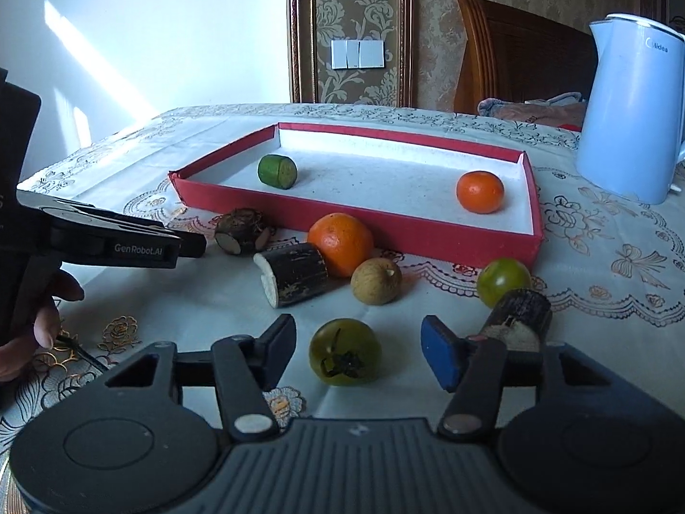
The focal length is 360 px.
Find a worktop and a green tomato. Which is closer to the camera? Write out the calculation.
Worktop: pixel (632, 267), depth ~ 23.3 cm
Green tomato: pixel (345, 351), depth ~ 15.1 cm
Compare the depths: 15.1 < 23.3
Answer: green tomato
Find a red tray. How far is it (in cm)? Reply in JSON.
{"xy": [417, 231], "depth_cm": 23.9}
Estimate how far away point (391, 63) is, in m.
1.052
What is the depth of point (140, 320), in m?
0.192
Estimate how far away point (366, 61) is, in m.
1.005
